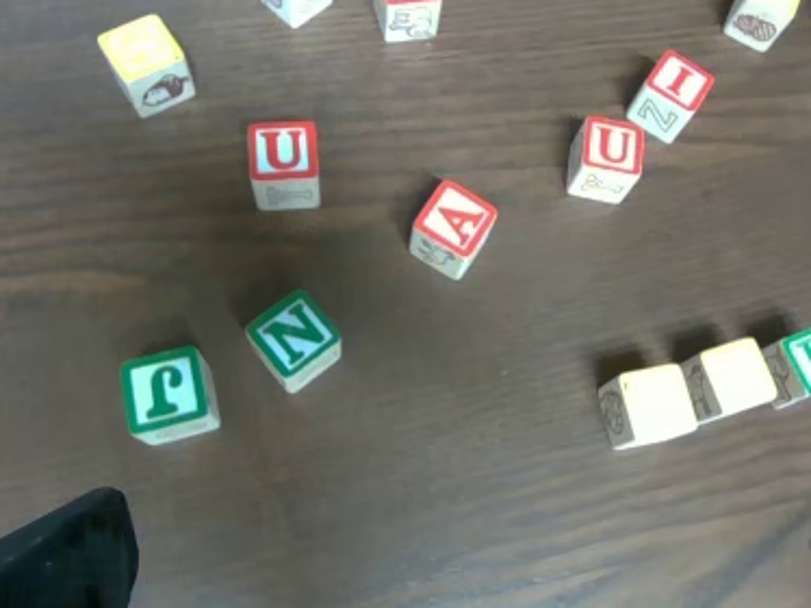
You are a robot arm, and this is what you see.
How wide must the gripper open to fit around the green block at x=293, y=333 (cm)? Looks like 3.1 cm.
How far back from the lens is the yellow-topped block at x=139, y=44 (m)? That's 0.324 m.
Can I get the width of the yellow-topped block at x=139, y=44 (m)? Somewhere near 0.029 m.
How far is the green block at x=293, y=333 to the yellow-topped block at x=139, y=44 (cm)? roughly 15.7 cm
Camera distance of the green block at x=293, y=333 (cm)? 28.9 cm, roughly.
